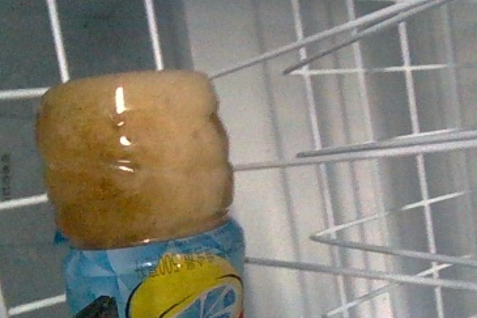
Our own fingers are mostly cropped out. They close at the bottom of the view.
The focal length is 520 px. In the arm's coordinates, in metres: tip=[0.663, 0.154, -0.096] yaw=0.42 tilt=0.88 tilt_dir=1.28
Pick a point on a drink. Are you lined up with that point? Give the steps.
Drink: at (161, 313)
Spot straight below the gripper: (177, 293)
Offset right in the picture ≈ -0.004 m
Offset up in the picture ≈ -0.006 m
Picture right, in the arm's axes = (cos(yaw), sin(yaw)) = (cos(0.42), sin(0.42)) = (0.913, 0.408)
Picture up, in the arm's axes = (-sin(yaw), cos(yaw)) = (-0.408, 0.913)
Move = offset right × picture right + offset up × picture up = -0.004 × (0.913, 0.408) + (-0.006) × (-0.408, 0.913) = (-0.001, -0.007) m
Target = tip + move = (0.663, 0.154) + (-0.001, -0.007) = (0.662, 0.147) m
Distance to move = √((-0.001)² + (-0.007)²) = 0.007 m
Lined up (within 0.02 m)? 0.007 < 0.02, so yes
